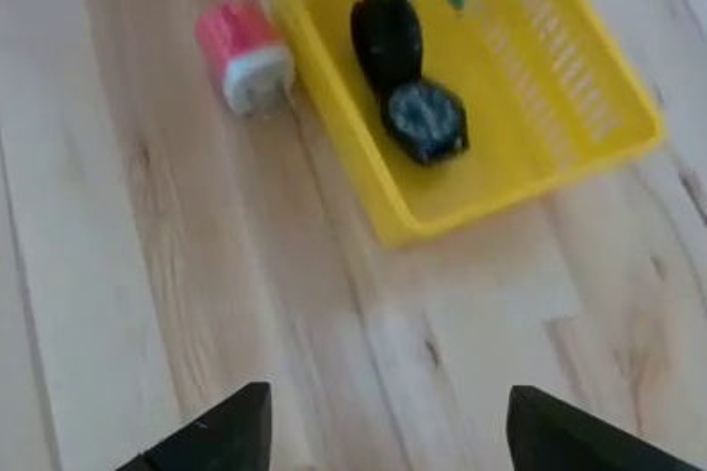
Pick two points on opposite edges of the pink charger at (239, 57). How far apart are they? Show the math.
True size ≈ 3.1 cm
Opposite edges: (210, 69), (282, 41)
Size in the image = √((282 − 210)² + (69 − 41)²) = 77 px
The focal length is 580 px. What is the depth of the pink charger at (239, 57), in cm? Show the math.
Distance = focal length × true size / size in the image = 580 × 3.1 / 77 = 23.4 cm
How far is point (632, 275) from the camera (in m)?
0.263
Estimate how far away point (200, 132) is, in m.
0.249
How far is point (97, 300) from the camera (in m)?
0.223
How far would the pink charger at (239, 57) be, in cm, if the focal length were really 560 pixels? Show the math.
Distance = focal length × true size / size in the image = 560 × 3.1 / 77 = 22.5 cm
